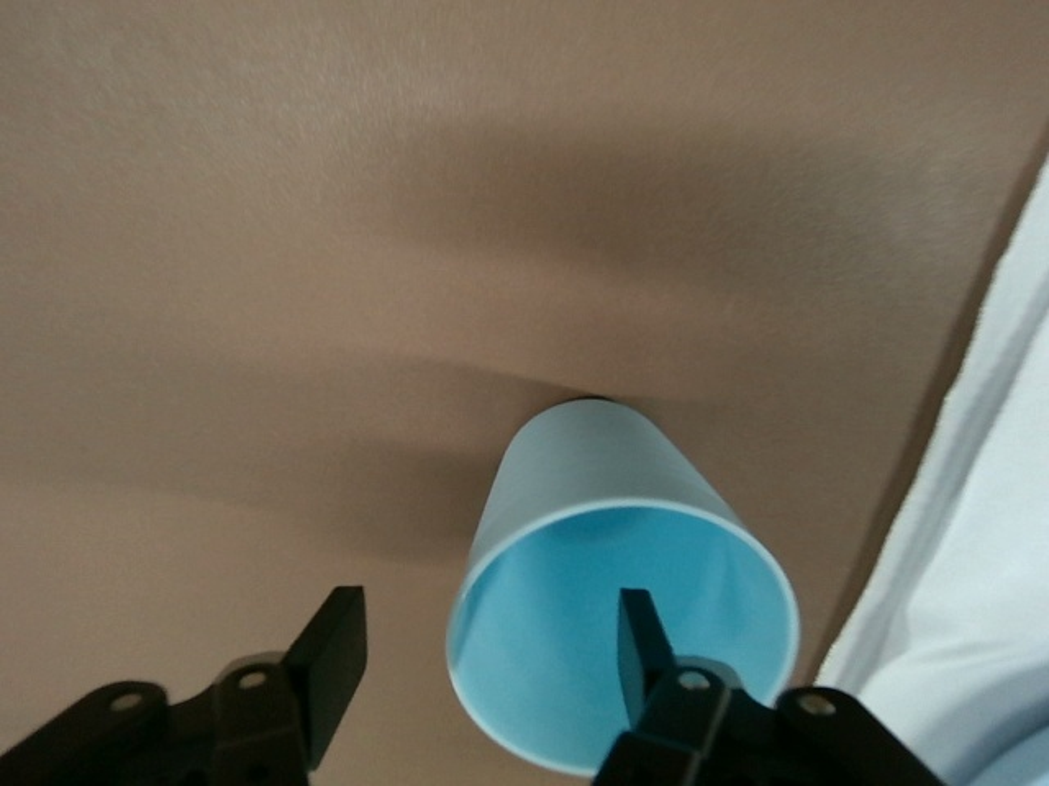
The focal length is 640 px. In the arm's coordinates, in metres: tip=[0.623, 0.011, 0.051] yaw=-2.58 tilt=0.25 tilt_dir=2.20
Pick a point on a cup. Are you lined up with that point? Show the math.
Cup: at (526, 642)
Spot straight below the gripper: (489, 640)
Gap right in the picture ~ 0.010 m
Gap up in the picture ~ -0.007 m
Picture right, in the arm's axes = (cos(yaw), sin(yaw)) = (cos(-2.58), sin(-2.58)) = (-0.846, -0.533)
Picture up, in the arm's axes = (-sin(yaw), cos(yaw)) = (0.533, -0.846)
Move = gap right * picture right + gap up * picture up = 0.010 * (-0.846, -0.533) + (-0.007) * (0.533, -0.846) = (-0.012, 0.001) m
Goal = tip + move = (0.623, 0.011) + (-0.012, 0.001) = (0.611, 0.012) m
Length of the move = sqrt((-0.012)**2 + 0.001**2) = 0.012 m
Lined up (within 0.02 m)? 0.012 < 0.02, so yes
